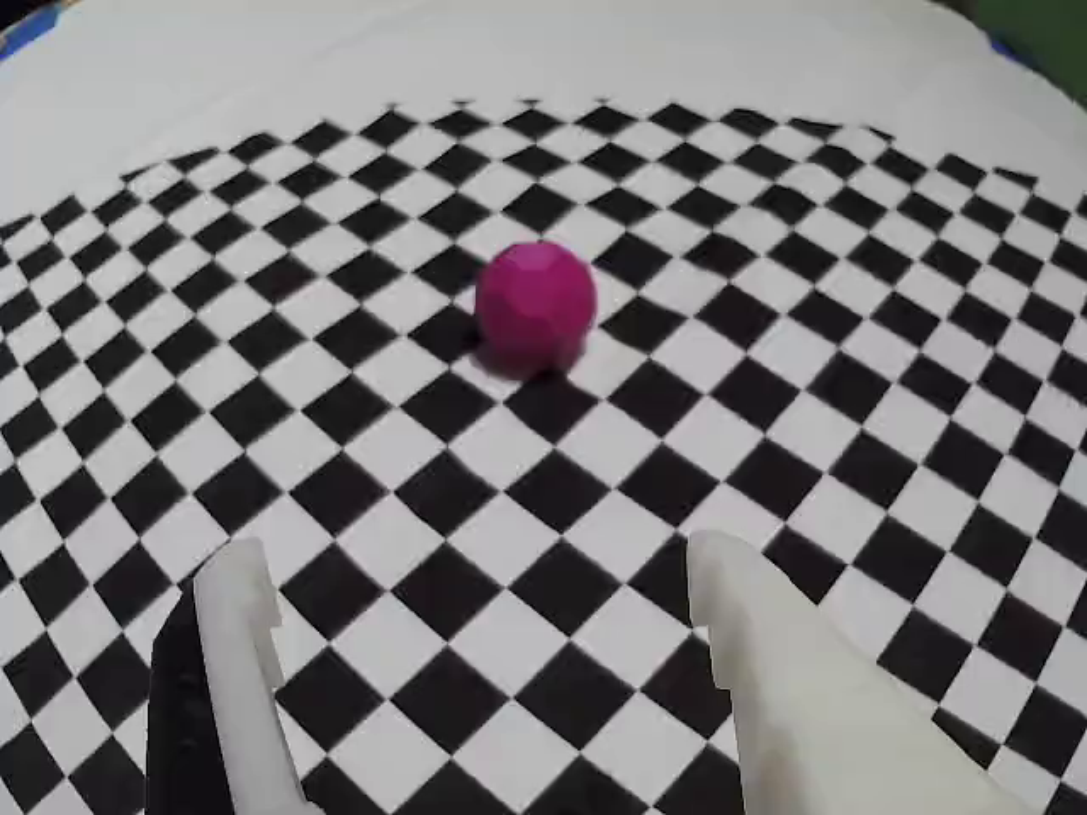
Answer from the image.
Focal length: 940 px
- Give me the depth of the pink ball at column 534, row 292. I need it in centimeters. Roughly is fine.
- I'd estimate 24 cm.
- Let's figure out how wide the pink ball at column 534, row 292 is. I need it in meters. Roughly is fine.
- Best guess: 0.03 m.
